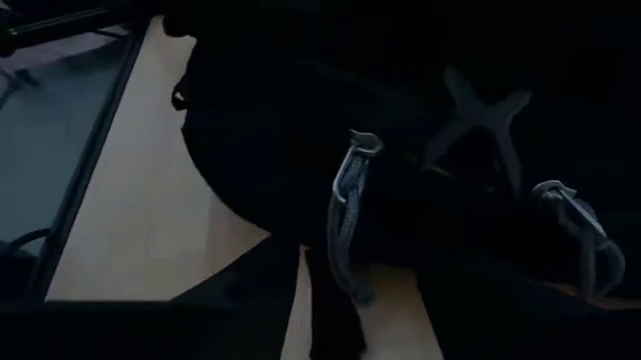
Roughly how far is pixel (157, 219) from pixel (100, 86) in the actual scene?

around 221 millimetres

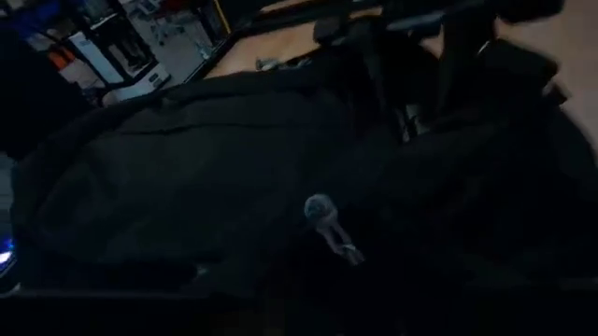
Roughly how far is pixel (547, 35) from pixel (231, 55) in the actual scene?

around 555 millimetres

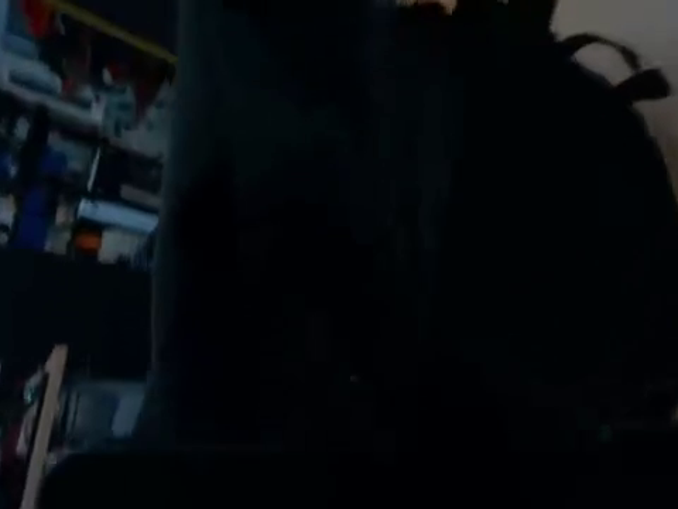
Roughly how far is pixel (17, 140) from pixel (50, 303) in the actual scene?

around 1153 millimetres

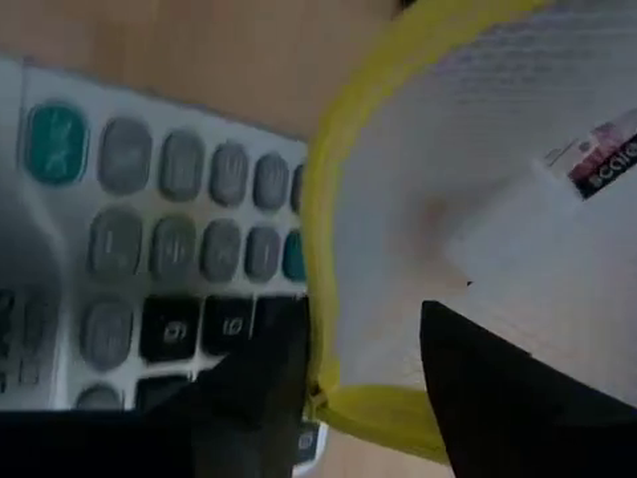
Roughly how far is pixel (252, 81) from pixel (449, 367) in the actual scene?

around 111 millimetres

